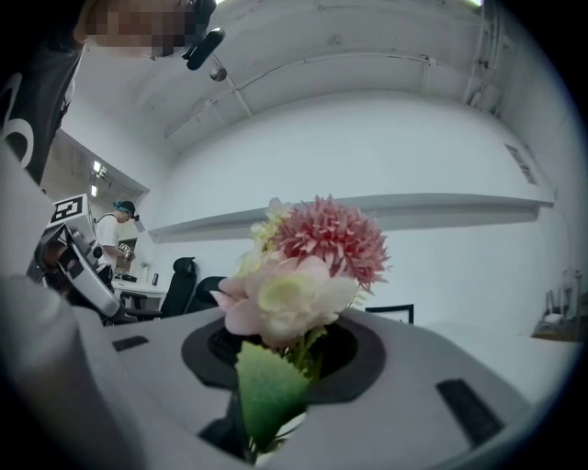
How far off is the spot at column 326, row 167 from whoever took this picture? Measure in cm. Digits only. 86
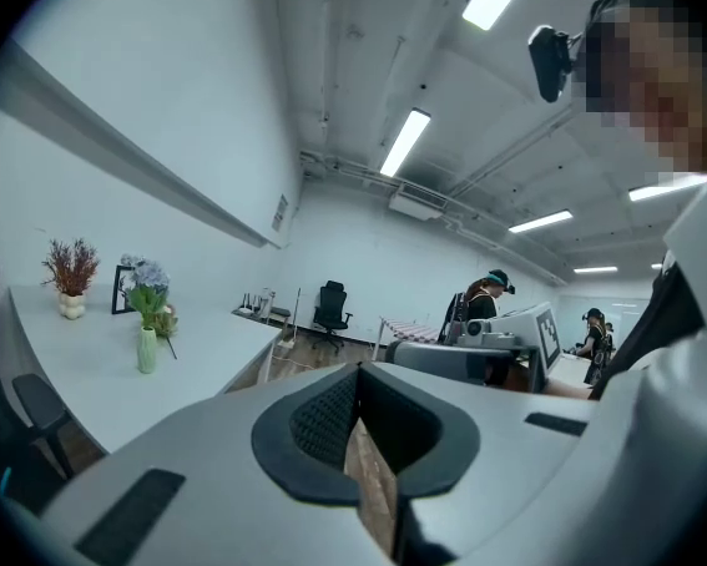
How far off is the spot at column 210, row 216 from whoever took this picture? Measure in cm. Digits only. 141
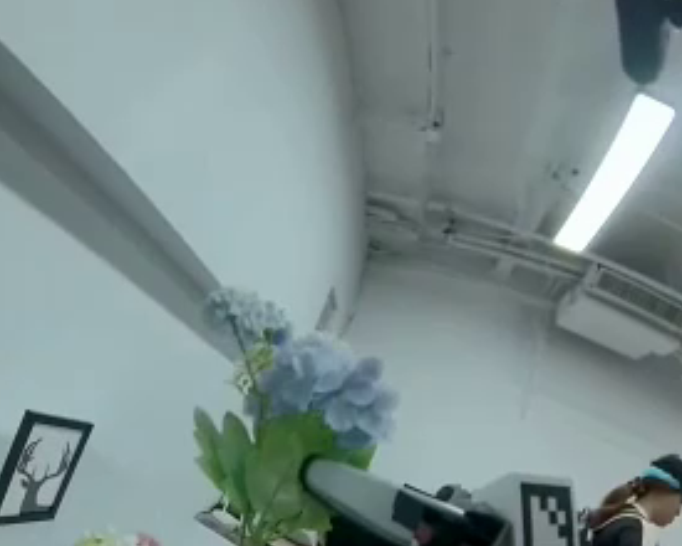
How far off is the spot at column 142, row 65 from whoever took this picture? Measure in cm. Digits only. 78
